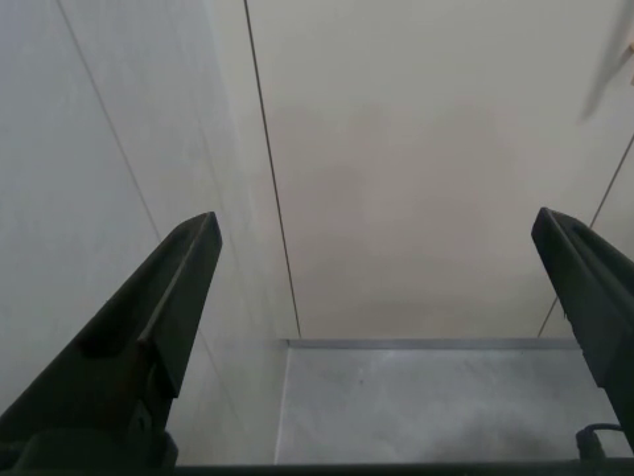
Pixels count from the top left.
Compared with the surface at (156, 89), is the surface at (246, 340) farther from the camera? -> Yep.
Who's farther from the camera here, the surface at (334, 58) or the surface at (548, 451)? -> The surface at (548, 451) sits farther back.
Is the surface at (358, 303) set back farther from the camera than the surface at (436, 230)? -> Yep.
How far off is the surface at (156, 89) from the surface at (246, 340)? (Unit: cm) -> They're about 30.6 centimetres apart.
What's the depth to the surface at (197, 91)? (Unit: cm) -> Roughly 32.8 centimetres.
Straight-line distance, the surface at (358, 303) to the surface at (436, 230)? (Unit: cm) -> Just about 16.5 centimetres.
